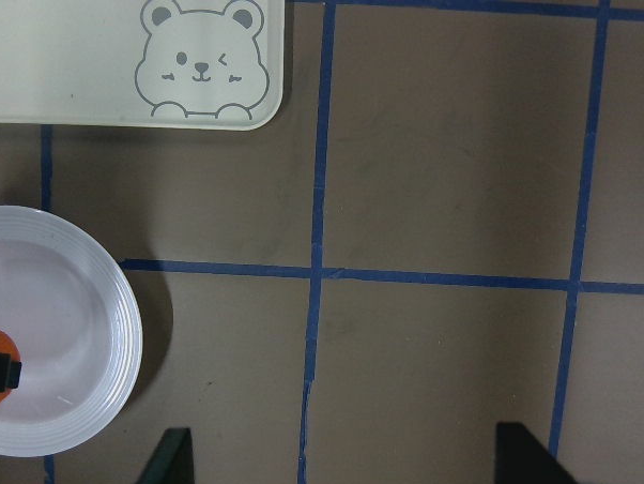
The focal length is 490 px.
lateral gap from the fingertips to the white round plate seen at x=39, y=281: 250 millimeters to the left
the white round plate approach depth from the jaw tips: 284 millimeters
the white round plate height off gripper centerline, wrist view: 11 millimeters up
